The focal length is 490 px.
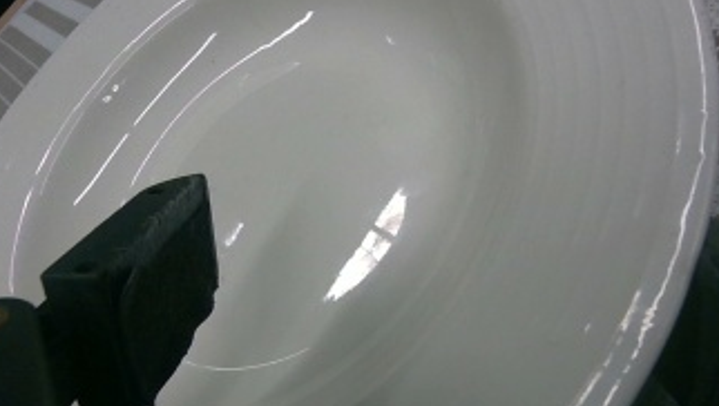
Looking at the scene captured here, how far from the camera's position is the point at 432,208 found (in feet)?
0.385

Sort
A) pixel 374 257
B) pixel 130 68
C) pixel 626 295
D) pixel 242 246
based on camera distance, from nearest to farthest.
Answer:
1. pixel 626 295
2. pixel 374 257
3. pixel 242 246
4. pixel 130 68

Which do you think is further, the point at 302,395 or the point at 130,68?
the point at 130,68

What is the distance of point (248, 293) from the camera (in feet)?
0.427

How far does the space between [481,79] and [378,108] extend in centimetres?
3.4

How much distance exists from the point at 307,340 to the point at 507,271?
57mm

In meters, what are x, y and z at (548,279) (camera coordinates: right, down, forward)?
(0.029, 0.012, 0.074)

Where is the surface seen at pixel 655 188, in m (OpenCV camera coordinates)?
(0.043, -0.002, 0.070)

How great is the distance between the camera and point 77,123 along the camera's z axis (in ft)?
0.558

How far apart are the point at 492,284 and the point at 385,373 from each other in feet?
0.080

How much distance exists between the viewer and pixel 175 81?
0.177 m

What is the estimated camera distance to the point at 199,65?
17.7 centimetres

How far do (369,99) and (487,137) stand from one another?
0.046m

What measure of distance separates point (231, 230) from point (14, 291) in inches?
2.61

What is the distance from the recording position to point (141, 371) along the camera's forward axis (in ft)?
0.232

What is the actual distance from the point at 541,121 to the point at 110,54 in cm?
15.5

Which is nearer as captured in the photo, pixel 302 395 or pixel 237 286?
pixel 302 395

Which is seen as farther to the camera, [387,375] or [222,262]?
[222,262]

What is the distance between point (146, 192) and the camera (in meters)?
0.093

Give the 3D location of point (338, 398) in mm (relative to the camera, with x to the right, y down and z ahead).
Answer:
(-4, 37, 90)

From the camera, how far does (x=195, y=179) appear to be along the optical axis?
0.097 m

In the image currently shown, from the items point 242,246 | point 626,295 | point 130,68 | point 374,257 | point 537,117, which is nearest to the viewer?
point 626,295

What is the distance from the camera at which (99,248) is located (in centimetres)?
7.4
